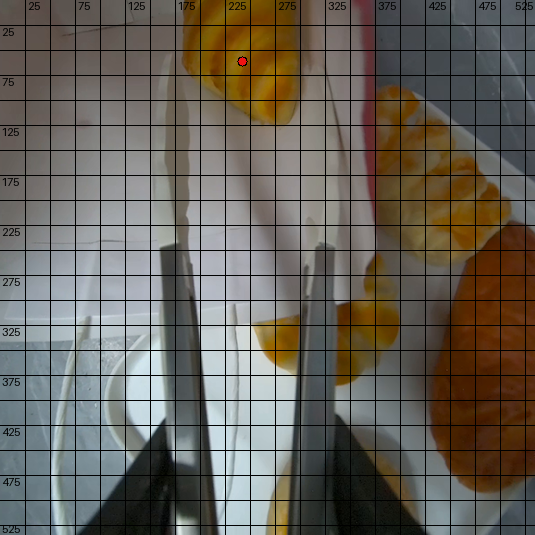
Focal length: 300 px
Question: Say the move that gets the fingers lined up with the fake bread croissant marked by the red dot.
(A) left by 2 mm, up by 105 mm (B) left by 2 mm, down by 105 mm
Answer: A

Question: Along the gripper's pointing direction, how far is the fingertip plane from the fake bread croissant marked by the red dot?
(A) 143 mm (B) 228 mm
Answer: A

